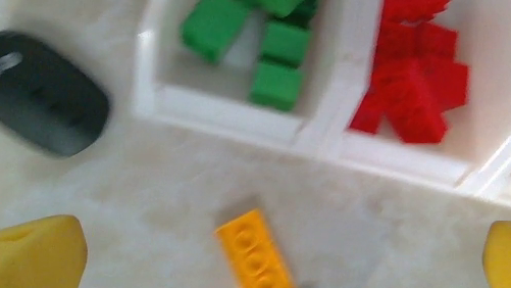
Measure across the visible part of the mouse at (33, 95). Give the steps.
Actual size ≈ 5.4 cm
Endpoints: (9, 128), (63, 56)
Size in the image = sqrt((63 - 9)^2 + (128 - 56)^2) = 90 px
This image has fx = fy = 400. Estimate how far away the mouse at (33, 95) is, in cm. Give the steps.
Depth = focal length * actual size / size in the image = 400 * 5.4 / 90 = 24.0 cm
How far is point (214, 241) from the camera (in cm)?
27.4
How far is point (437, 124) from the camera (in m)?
0.287
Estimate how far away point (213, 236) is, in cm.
27.4
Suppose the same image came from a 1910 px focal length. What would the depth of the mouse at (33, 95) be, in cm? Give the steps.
Depth = focal length * actual size / size in the image = 1910 * 5.4 / 90 = 114.6 cm
